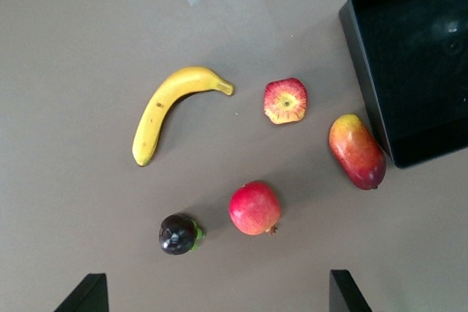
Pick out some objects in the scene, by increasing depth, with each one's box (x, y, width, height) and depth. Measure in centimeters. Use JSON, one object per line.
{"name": "red apple", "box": [264, 78, 43, 46], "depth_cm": 52.4}
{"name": "yellow banana", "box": [132, 67, 102, 100], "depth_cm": 54.2}
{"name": "red apple", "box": [328, 113, 58, 77], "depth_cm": 54.6}
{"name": "red apple", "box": [229, 181, 52, 54], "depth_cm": 54.9}

